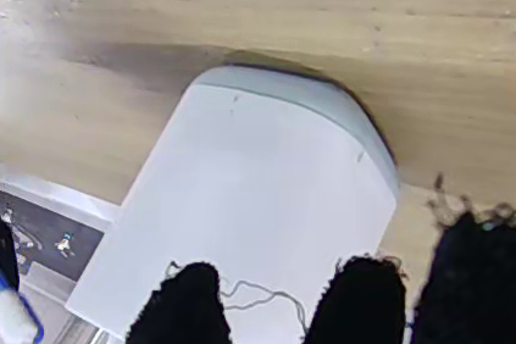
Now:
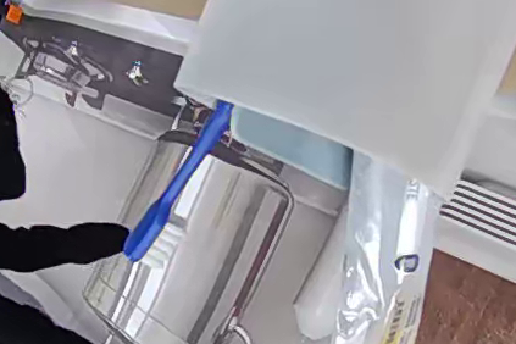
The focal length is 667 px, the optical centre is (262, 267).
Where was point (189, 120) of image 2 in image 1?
hidden
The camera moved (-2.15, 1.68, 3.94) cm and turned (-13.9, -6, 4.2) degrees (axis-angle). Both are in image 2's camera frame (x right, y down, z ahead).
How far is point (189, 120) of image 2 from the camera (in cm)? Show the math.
Match in image 1: hidden, so can't triangulate
Depth by eye: about 78.0 cm
